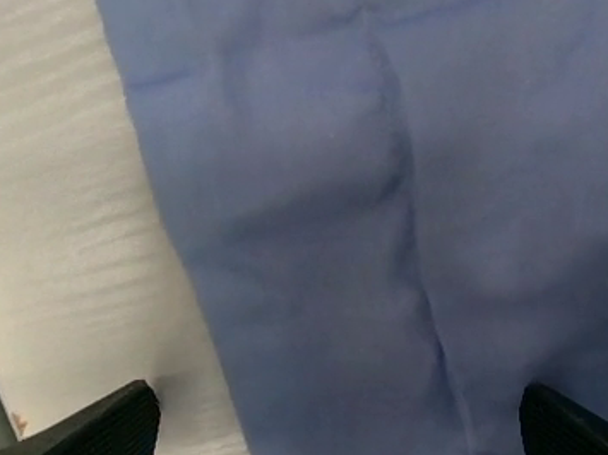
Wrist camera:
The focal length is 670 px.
if the hand moves 50 mm straight ahead, does it still fall short of the cloth near x=471, y=154 No.
Is the cloth near x=471, y=154 left or right of the gripper, and by how much? I need it in mm. Tell me briefly. Just about 28 mm to the right.
